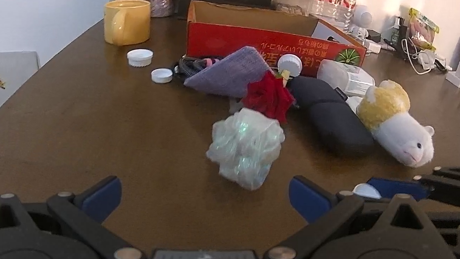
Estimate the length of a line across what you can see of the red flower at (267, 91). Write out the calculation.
Actual size ≈ 5.2 cm
Edges: (249, 83), (292, 104)
Size in the image = sqrt((292 - 249)^2 + (104 - 83)^2) = 48 px
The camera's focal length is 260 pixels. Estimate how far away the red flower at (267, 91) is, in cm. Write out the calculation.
Depth = focal length * actual size / size in the image = 260 * 5.2 / 48 = 28.2 cm
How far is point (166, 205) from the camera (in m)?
0.20
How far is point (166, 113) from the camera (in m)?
0.30
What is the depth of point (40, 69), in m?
0.38
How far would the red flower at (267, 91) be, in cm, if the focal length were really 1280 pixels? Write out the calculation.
Depth = focal length * actual size / size in the image = 1280 * 5.2 / 48 = 138.7 cm
